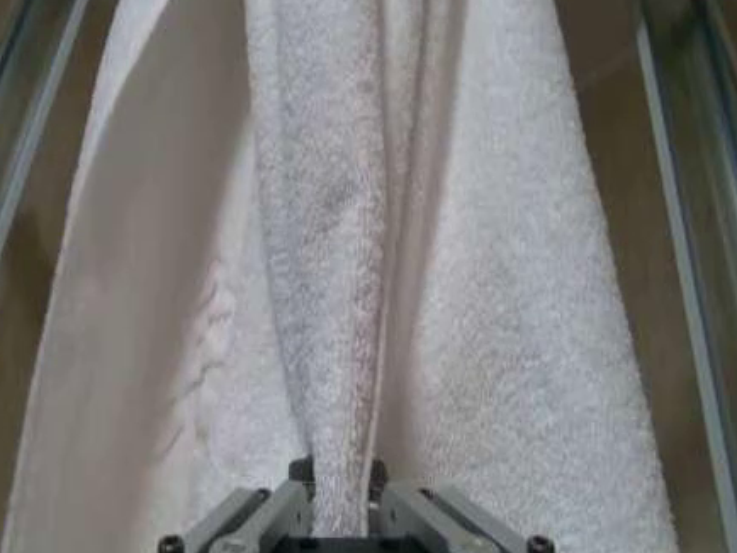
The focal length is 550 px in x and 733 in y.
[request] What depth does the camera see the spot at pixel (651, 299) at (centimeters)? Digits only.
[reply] 91.6
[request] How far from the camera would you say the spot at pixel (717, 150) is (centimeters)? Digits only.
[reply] 51.0
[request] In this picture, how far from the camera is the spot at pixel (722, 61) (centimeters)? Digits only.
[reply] 54.9
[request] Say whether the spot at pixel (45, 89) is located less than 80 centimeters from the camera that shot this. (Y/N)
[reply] Y
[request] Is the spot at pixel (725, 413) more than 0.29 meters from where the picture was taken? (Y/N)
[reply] Y
